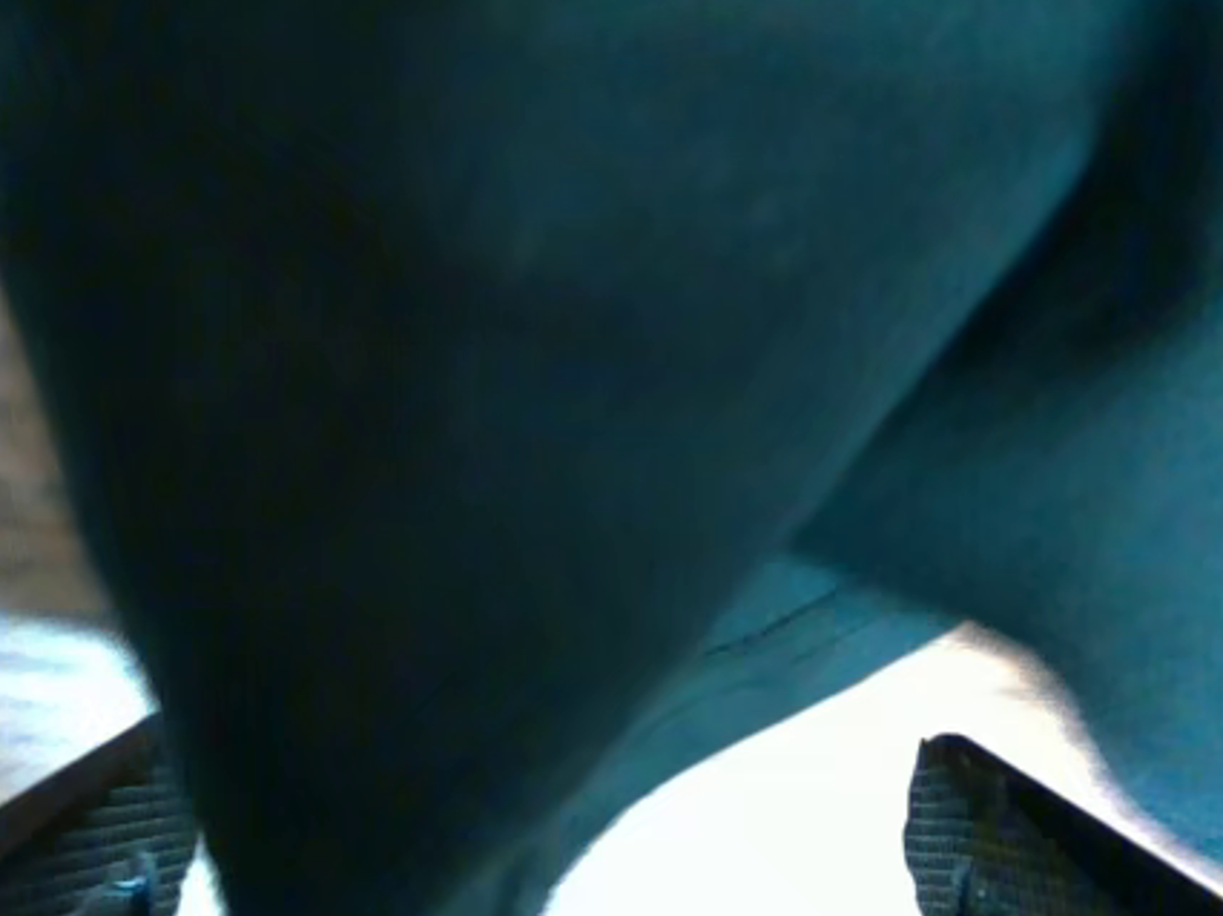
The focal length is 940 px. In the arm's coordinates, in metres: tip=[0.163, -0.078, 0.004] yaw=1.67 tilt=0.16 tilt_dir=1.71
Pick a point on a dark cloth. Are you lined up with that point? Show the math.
Dark cloth: pixel (607, 262)
Going straight down, the gripper lands at: (533, 657)
Offset right in the picture ≈ 0.008 m
Offset up in the picture ≈ 0.046 m
Picture right, in the arm's axes = (cos(yaw), sin(yaw)) = (cos(1.67), sin(1.67)) = (-0.099, 0.995)
Picture up, in the arm's axes = (-sin(yaw), cos(yaw)) = (-0.995, -0.099)
Move = offset right × picture right + offset up × picture up = 0.008 × (-0.099, 0.995) + 0.046 × (-0.995, -0.099) = (-0.047, 0.003) m
New position = tip + move = (0.163, -0.078) + (-0.047, 0.003) = (0.116, -0.075) m
Distance to move = √((-0.047)² + 0.003²) = 0.047 m
Lined up (within 0.02 m)? 0.047 ≥ 0.02, so no
